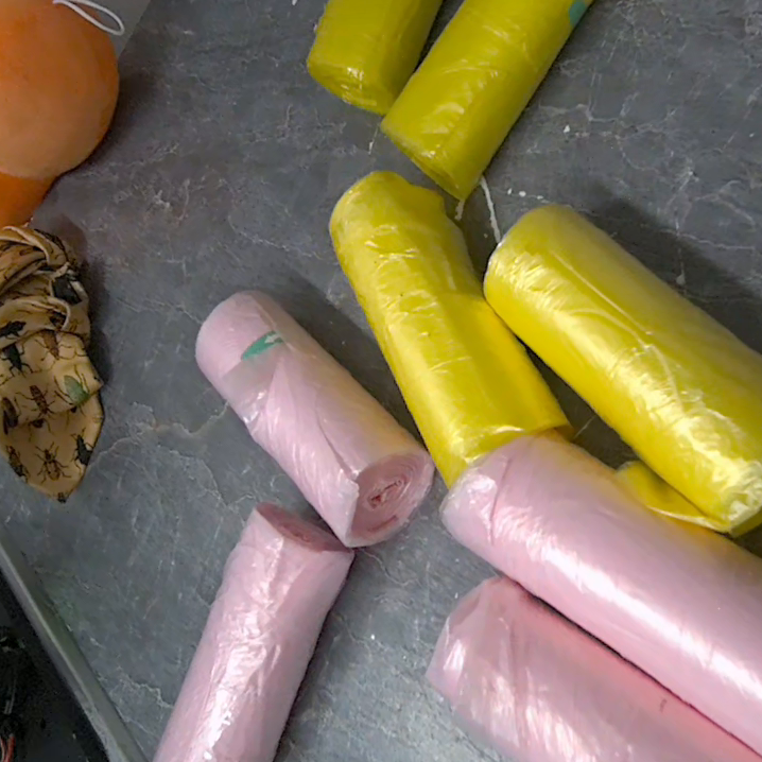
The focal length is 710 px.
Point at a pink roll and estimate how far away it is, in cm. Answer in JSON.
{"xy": [685, 604], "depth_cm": 22.4}
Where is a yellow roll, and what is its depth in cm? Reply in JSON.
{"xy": [699, 404], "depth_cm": 23.3}
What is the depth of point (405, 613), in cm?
32.1
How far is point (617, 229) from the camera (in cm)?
31.3
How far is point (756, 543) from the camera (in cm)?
26.1
